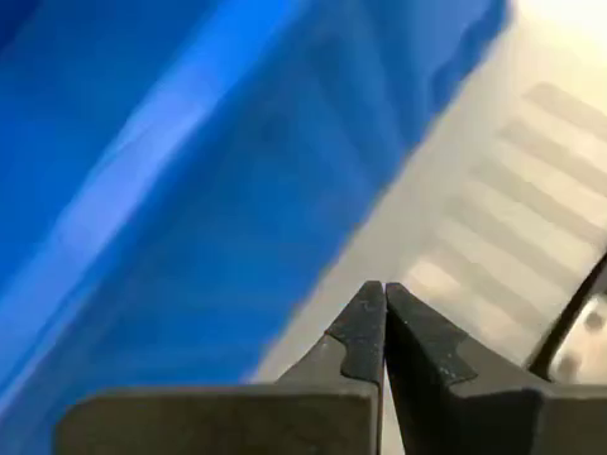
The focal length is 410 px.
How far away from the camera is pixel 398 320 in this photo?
3.18 inches

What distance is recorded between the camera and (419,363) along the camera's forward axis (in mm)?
68

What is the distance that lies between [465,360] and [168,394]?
46 mm

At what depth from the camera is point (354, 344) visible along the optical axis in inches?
2.71

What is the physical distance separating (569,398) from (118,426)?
39 mm

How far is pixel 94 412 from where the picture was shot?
0.121 ft

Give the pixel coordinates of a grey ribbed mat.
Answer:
[527,215]

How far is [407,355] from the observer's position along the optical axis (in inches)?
2.96

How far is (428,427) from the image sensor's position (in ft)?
0.212

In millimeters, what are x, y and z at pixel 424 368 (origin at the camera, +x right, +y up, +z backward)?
(20, -23, -66)

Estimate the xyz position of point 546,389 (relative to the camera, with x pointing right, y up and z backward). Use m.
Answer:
(0.021, -0.014, -0.033)

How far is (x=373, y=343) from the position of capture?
6.9cm

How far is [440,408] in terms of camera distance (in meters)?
0.058

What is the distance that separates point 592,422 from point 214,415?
3.3 cm
